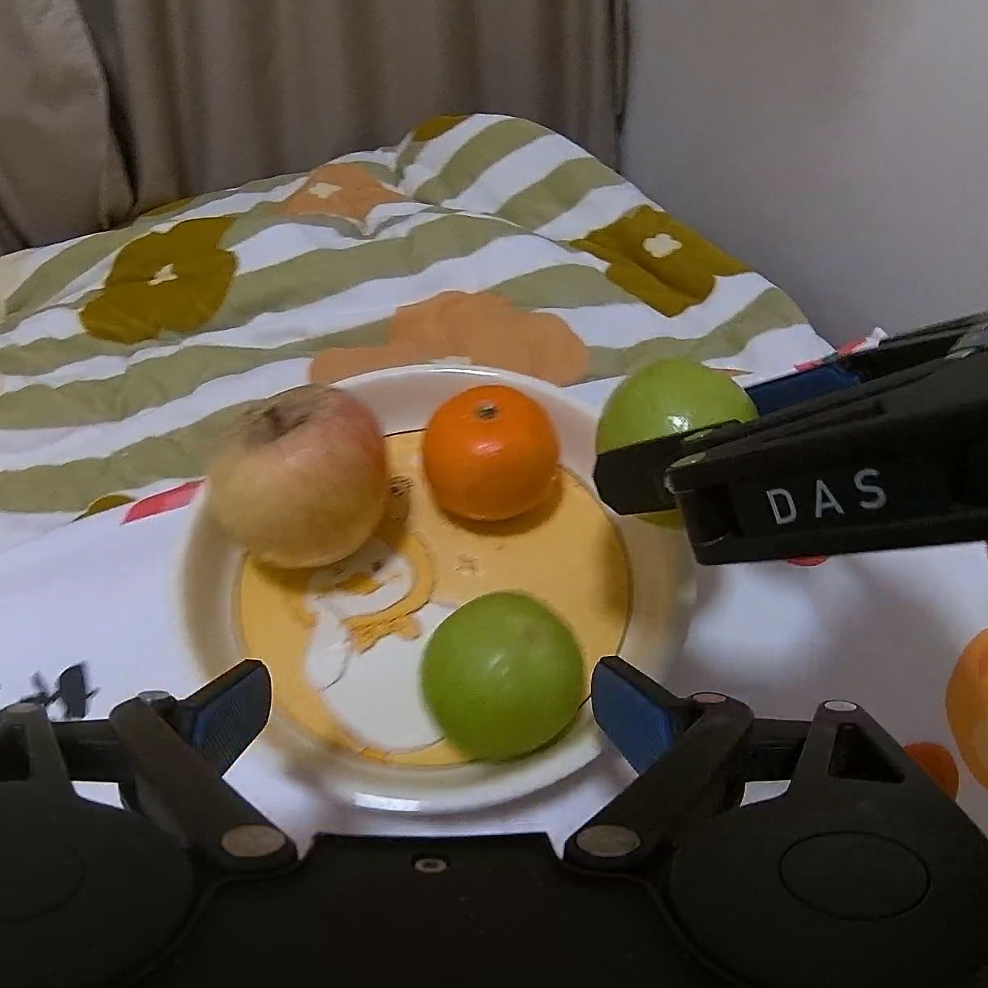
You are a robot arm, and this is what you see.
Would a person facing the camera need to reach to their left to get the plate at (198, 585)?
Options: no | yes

no

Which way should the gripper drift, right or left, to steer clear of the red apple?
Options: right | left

right

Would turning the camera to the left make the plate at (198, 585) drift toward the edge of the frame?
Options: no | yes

no

